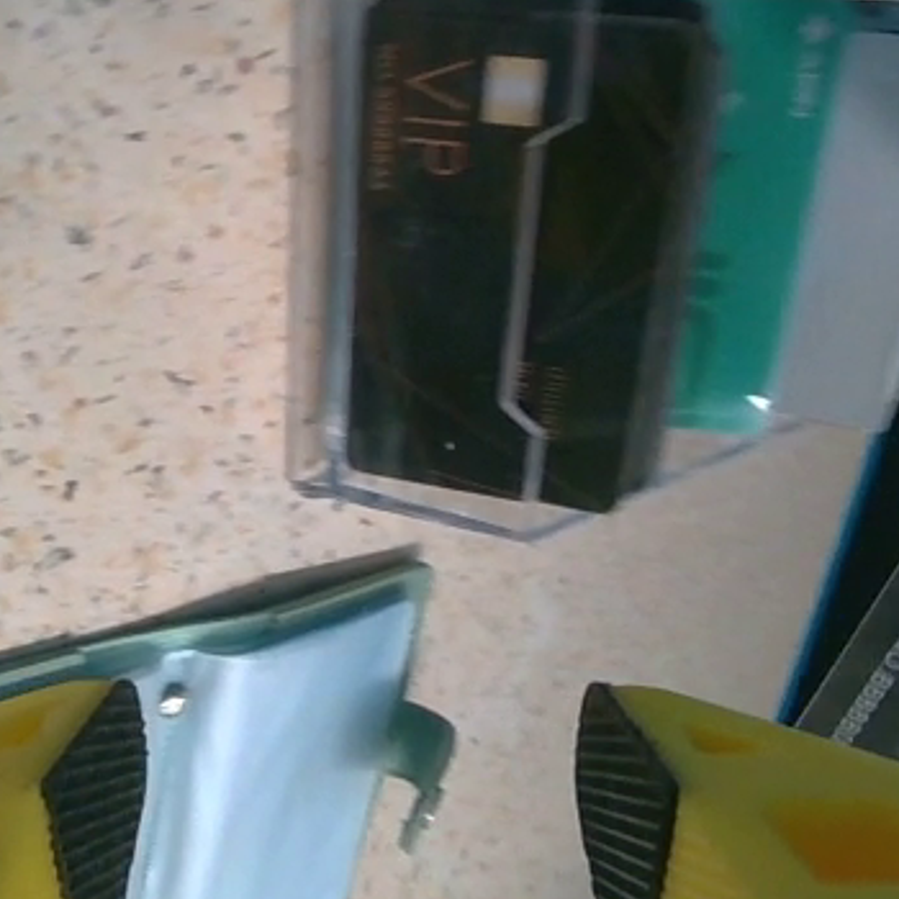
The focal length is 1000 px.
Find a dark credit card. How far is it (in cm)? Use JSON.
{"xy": [476, 70], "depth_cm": 16.5}
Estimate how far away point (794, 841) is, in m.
0.07
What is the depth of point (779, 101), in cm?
18.9
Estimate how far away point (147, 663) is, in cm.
18.5
